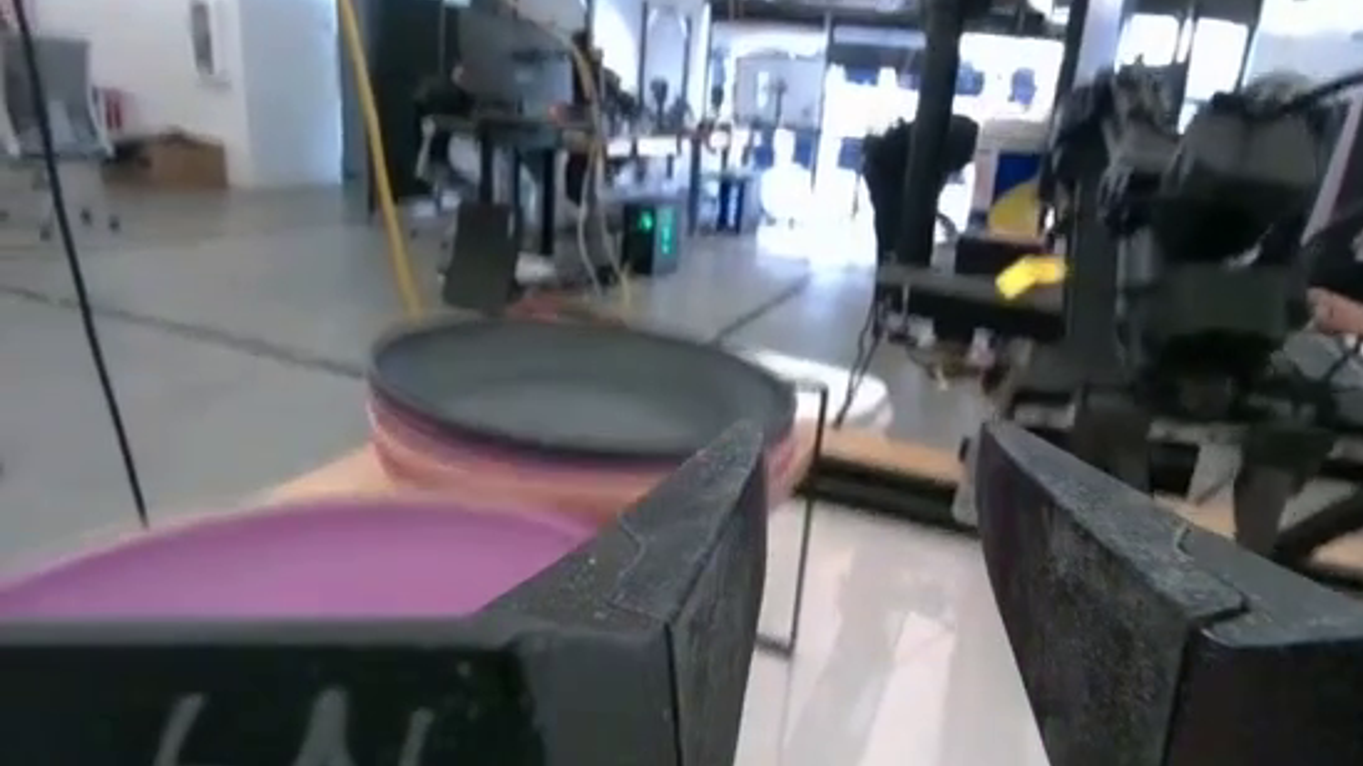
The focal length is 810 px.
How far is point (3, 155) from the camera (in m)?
4.129
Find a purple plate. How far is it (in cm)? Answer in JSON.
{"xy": [317, 560], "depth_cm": 28.2}
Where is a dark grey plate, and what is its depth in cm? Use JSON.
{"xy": [600, 394], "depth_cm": 41.9}
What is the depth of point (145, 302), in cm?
331.0
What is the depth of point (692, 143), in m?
5.079
